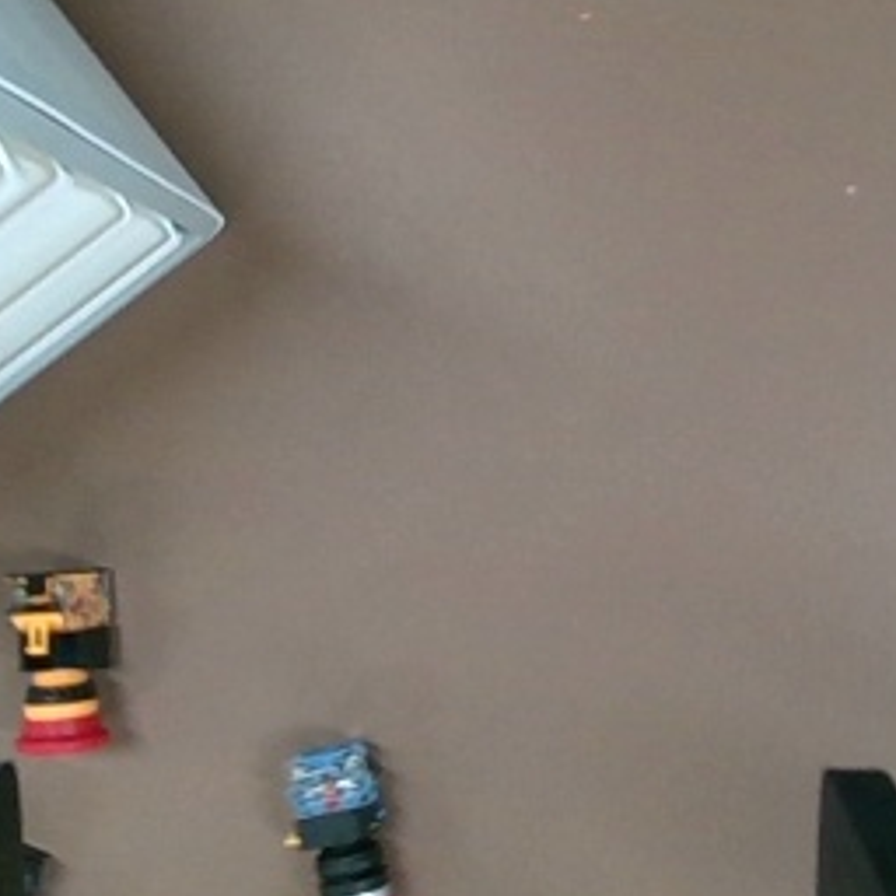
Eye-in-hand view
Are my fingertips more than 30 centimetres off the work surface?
yep
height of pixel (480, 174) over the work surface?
0.0 centimetres
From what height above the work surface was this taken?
59.5 centimetres
